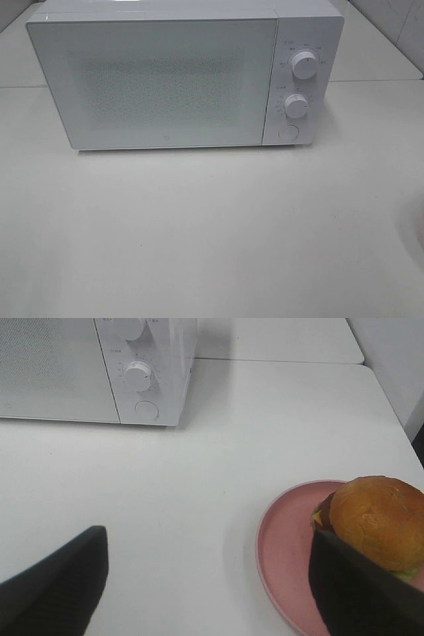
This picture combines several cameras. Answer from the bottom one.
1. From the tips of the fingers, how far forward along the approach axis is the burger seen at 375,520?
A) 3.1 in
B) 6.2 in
B) 6.2 in
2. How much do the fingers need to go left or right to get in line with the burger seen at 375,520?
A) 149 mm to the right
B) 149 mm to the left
A) 149 mm to the right
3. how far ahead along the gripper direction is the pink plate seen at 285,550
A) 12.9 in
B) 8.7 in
B) 8.7 in
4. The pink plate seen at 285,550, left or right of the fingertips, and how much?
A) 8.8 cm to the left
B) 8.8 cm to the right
B) 8.8 cm to the right
